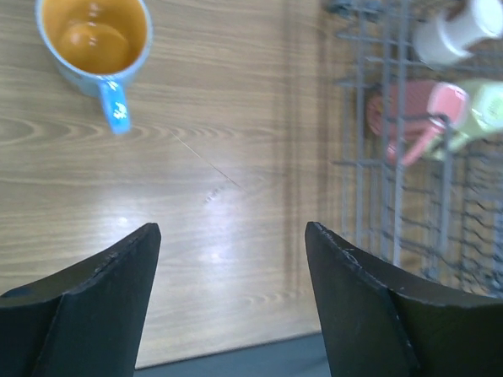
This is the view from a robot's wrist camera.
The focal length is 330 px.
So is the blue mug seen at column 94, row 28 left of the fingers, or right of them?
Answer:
left
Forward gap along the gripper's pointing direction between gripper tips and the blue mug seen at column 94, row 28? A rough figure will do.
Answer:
28 cm
